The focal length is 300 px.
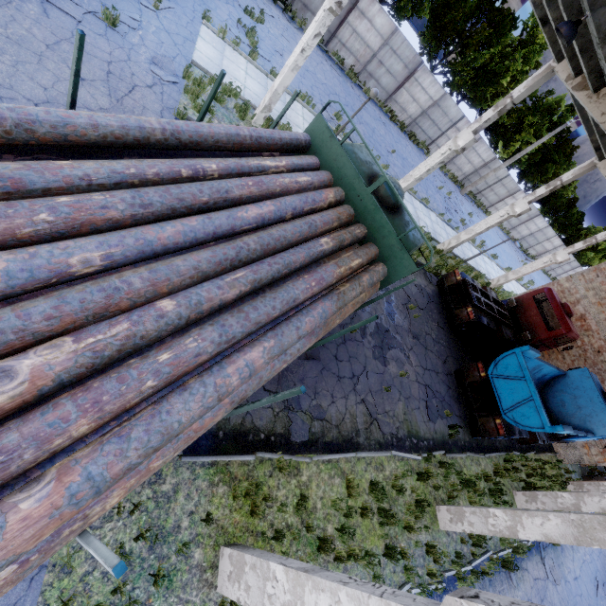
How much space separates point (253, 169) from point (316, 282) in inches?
70.6

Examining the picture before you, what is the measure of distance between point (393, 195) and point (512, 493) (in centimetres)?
1373

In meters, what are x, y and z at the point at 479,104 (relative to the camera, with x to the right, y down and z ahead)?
(16.11, -18.10, 27.64)

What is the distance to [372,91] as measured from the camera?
10.8 metres

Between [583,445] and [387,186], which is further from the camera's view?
[583,445]

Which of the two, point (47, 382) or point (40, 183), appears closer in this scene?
point (47, 382)

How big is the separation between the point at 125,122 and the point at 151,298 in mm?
1877

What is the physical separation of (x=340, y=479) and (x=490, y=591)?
6.87 metres

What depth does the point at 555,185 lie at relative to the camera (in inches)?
571

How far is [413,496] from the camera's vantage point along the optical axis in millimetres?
8773

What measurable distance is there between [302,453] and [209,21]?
15.7 meters

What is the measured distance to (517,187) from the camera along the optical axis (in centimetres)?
3122

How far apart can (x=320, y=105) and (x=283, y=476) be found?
56.1 ft

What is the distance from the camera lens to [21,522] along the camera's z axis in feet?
5.48

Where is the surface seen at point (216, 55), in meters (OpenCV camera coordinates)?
(-3.29, -9.40, 11.50)

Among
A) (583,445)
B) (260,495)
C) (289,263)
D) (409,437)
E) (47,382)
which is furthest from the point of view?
(583,445)

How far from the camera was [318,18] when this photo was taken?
28.7ft

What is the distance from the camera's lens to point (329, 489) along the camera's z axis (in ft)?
23.3

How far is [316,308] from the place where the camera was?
3.88 m

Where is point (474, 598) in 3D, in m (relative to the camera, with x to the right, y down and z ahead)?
(1.38, 2.37, 2.43)

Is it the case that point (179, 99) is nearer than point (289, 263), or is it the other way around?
point (289, 263)

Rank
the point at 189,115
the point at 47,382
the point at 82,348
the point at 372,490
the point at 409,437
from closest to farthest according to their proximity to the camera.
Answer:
the point at 47,382, the point at 82,348, the point at 372,490, the point at 189,115, the point at 409,437

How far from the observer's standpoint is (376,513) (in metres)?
7.69
